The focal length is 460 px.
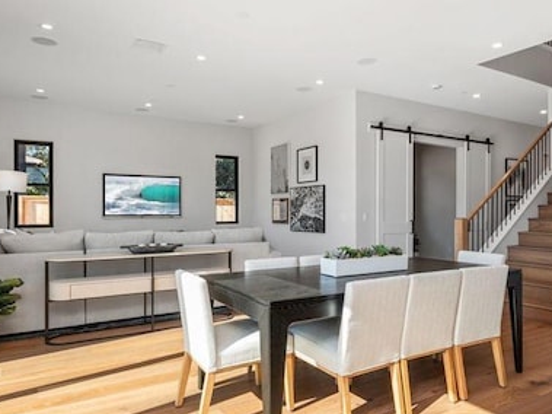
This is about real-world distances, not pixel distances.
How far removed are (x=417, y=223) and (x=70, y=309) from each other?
20.6 feet

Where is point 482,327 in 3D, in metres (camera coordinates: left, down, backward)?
(-1.27, 0.73, -2.70)

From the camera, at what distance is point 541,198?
6.32 metres

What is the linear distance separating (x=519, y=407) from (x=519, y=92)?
5134 mm

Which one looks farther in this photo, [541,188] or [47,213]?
[47,213]

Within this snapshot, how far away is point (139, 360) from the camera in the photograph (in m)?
3.57

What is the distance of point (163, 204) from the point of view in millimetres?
8360

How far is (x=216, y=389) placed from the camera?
294cm

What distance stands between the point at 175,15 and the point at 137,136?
4336 millimetres

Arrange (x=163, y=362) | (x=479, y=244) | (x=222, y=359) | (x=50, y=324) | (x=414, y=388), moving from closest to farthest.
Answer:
1. (x=222, y=359)
2. (x=414, y=388)
3. (x=163, y=362)
4. (x=50, y=324)
5. (x=479, y=244)

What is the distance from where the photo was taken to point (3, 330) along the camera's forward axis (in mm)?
4231

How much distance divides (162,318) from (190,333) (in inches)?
98.8

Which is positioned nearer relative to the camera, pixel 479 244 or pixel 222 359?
pixel 222 359

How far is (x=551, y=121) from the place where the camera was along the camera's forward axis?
21.0ft

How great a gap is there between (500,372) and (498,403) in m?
0.27

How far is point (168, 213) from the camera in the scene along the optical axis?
839cm

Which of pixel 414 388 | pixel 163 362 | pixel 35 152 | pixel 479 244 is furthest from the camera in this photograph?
pixel 35 152

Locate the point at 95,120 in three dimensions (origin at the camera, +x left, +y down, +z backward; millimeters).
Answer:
(2998, -1443, -7897)

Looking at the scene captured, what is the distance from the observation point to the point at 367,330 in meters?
2.22

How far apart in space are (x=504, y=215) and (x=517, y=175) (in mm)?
971

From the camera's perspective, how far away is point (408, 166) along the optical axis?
6775 mm

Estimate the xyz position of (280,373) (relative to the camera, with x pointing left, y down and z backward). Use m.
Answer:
(-0.02, 0.76, -2.08)

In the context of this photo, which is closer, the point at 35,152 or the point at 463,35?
the point at 463,35
